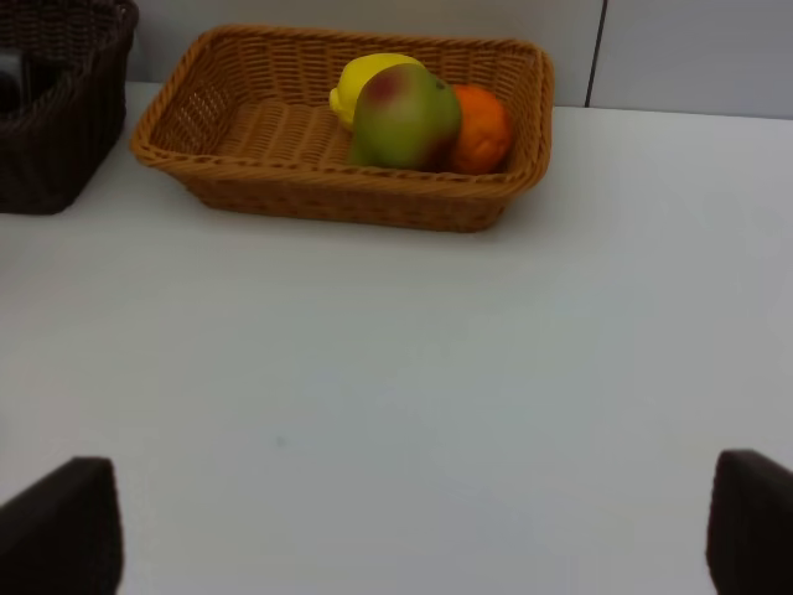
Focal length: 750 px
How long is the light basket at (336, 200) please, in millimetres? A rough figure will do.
303 mm.
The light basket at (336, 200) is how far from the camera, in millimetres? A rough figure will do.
554 mm.
